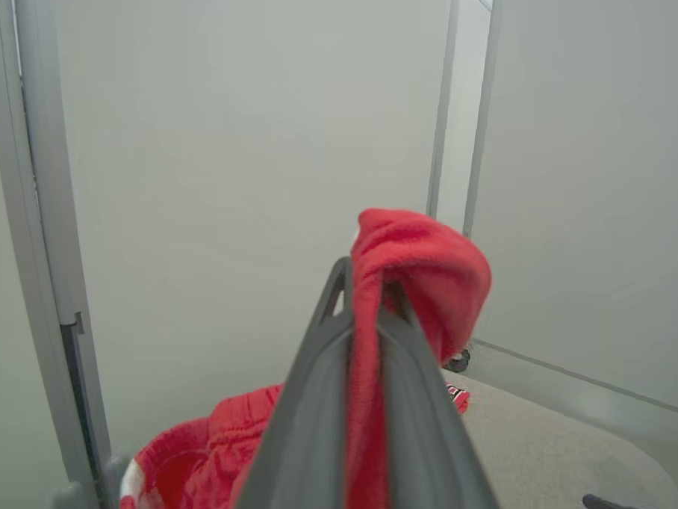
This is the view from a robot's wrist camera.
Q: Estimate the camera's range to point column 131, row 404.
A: About 0.616 meters from the camera.
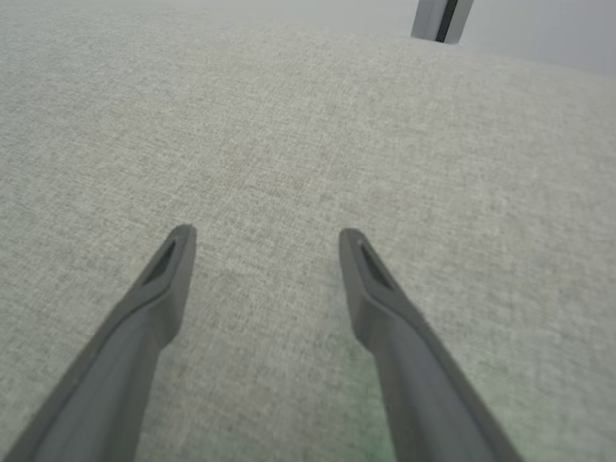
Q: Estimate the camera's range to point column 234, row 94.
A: About 0.180 meters from the camera.
